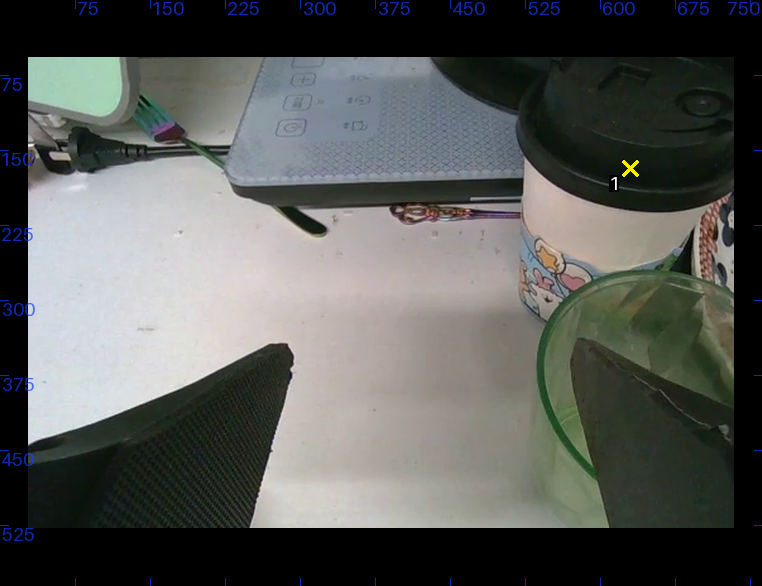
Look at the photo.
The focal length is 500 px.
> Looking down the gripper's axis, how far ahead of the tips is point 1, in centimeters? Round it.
about 6 centimeters
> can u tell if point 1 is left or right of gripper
right
